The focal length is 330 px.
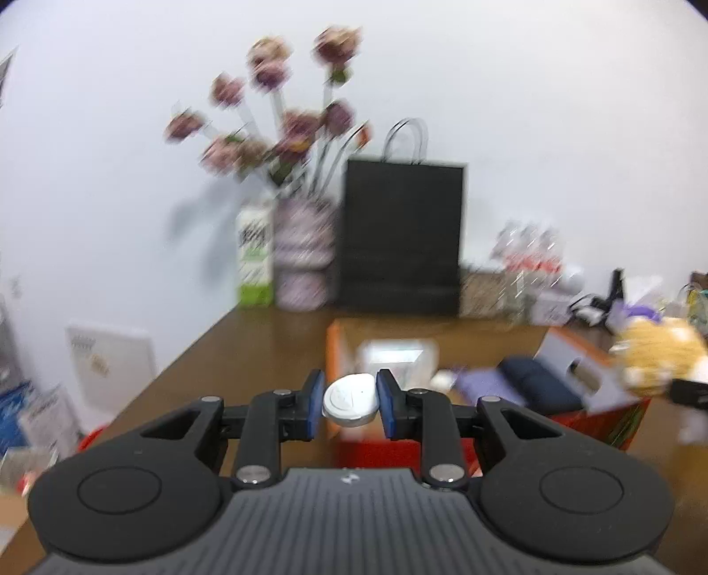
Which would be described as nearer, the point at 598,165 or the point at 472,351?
the point at 472,351

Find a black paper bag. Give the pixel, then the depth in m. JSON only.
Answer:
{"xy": [401, 239], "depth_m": 0.671}

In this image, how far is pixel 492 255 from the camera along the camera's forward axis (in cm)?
77.3

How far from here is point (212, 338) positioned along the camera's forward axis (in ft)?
1.741

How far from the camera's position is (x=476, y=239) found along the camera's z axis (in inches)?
30.33

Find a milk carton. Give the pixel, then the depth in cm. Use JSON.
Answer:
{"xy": [255, 261], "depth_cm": 70.3}

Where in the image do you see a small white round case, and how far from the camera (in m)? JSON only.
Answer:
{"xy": [351, 400], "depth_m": 0.133}

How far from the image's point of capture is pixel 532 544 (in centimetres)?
3.6

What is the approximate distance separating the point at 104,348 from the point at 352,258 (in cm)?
89.6

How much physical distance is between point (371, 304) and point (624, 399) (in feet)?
1.701

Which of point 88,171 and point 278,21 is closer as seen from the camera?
point 278,21

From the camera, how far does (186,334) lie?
86.0 cm

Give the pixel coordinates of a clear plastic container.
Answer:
(394, 358)

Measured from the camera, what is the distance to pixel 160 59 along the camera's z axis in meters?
0.662

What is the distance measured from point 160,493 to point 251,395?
13.56 inches

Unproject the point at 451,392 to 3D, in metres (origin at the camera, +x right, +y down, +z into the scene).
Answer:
(0.124, 0.119, 0.386)

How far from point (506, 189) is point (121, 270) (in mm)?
1100

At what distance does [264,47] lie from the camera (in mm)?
467

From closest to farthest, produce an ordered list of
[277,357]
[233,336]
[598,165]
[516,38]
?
[277,357]
[233,336]
[516,38]
[598,165]

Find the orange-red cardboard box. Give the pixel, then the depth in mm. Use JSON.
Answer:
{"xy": [383, 453], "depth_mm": 206}

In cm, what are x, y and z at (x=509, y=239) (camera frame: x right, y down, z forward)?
(39.0, -14.1, 74.0)

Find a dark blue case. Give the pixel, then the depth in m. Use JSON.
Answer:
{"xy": [540, 385], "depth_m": 0.339}

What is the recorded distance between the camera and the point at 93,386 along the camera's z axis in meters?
0.923
